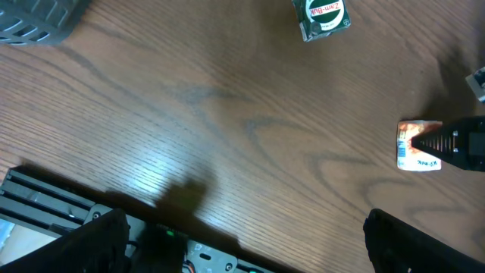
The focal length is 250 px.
> Fingertips to the teal packet located at <323, 19>, what's the distance? Give it in millimeters. Answer in JSON.
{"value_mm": 315}
